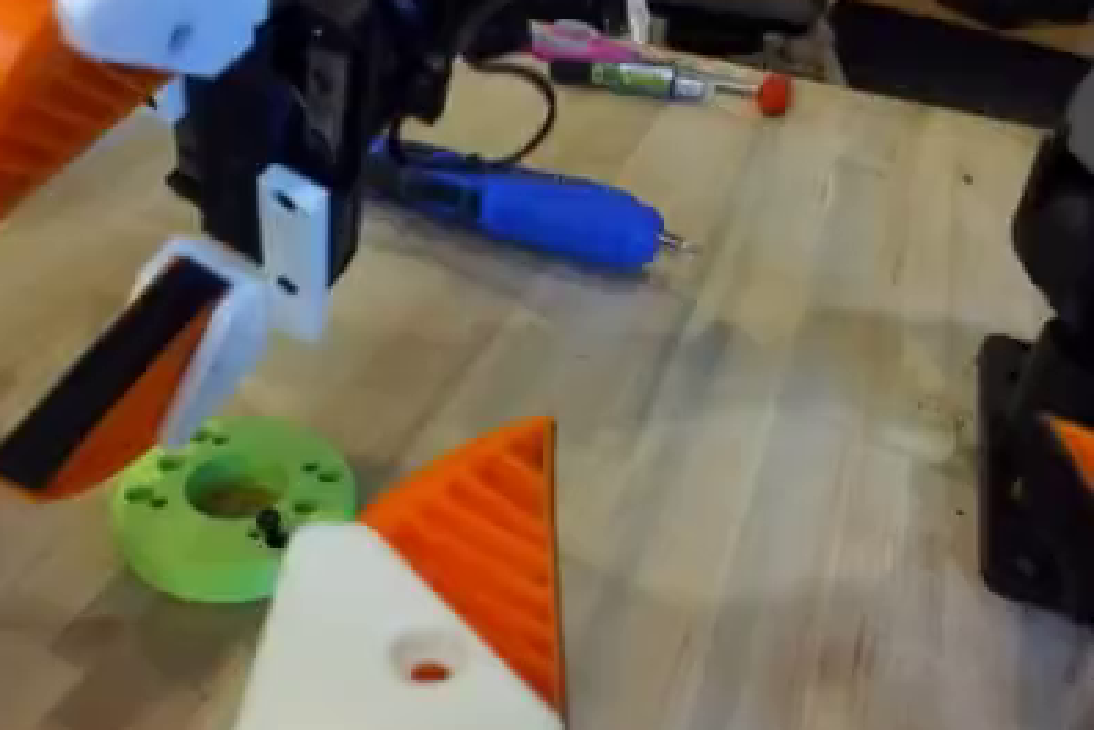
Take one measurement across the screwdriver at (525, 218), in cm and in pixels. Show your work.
Actual span ≈ 4.2 cm
Endpoints: (518, 244), (538, 172)
Span in the image = √((538 - 518)² + (244 - 172)²) = 75 px
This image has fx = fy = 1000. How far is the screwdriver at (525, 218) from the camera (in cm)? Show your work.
Depth = focal length × actual span / span in the image = 1000 × 4.2 / 75 = 56.0 cm
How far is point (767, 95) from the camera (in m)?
0.813
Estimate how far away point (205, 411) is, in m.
0.327
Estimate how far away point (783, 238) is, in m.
0.640
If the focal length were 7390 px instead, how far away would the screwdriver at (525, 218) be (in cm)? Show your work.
Depth = focal length × actual span / span in the image = 7390 × 4.2 / 75 = 413.8 cm
